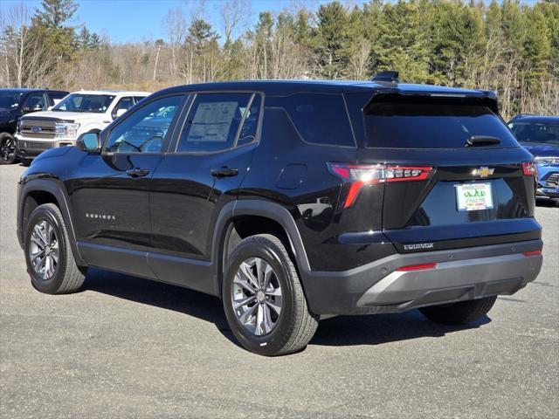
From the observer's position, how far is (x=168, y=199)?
615 centimetres

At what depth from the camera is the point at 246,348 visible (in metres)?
5.63

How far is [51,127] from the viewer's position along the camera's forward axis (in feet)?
65.7

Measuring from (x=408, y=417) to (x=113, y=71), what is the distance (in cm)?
6851

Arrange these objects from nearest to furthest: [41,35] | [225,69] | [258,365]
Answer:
1. [258,365]
2. [41,35]
3. [225,69]

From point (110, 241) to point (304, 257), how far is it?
2165mm

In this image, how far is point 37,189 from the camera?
7438mm

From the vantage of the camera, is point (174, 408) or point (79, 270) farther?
point (79, 270)

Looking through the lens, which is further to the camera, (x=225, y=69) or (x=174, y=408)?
(x=225, y=69)

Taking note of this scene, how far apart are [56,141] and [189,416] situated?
16387 millimetres

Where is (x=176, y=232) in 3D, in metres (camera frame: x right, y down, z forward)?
(-0.74, 0.17, 6.11)

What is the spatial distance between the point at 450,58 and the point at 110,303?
70944mm

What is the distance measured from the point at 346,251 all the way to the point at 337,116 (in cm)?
89

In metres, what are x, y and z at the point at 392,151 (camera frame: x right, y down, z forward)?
(0.68, -0.35, 5.04)

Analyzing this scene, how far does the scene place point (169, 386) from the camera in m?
4.92

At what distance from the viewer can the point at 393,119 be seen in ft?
17.3

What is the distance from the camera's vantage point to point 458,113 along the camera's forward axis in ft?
18.4

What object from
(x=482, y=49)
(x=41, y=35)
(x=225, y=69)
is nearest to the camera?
(x=41, y=35)

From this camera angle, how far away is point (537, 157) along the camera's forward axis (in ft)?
51.2

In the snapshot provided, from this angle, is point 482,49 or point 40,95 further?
point 482,49

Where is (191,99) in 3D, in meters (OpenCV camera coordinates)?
(-0.65, -0.82, 6.30)

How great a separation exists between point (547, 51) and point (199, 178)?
77611mm

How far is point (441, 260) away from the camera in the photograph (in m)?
5.11
